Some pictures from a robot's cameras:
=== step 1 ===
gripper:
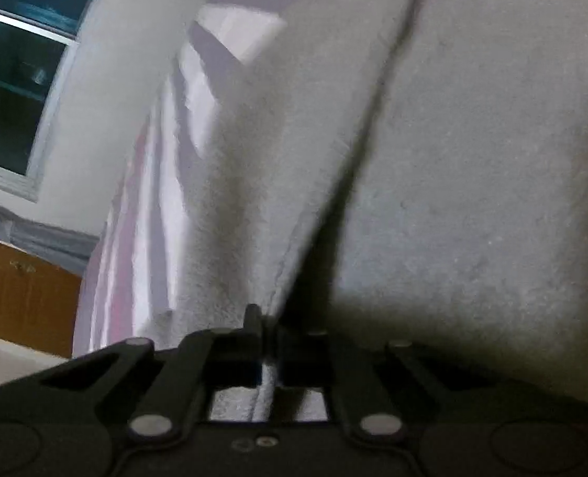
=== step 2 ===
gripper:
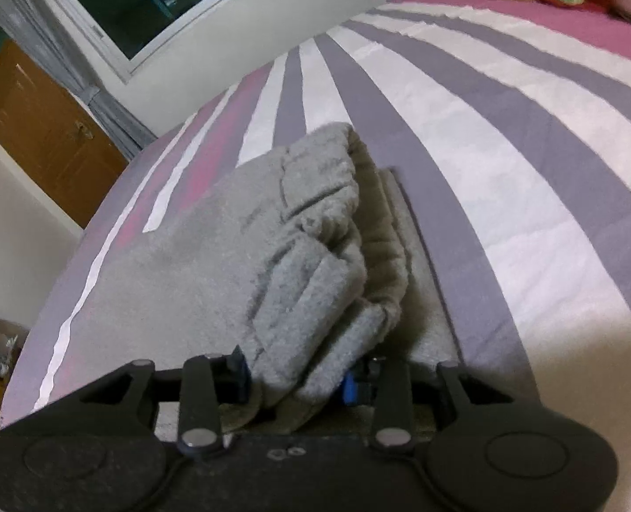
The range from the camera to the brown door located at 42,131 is one hundred fifty-four centimetres.
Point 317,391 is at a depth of ten centimetres.
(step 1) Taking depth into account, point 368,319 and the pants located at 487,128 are eight centimetres apart.
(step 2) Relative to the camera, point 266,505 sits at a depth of four centimetres.
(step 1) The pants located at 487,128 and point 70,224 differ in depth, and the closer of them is the pants located at 487,128.
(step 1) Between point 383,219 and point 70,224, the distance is two hundred fifteen centimetres.
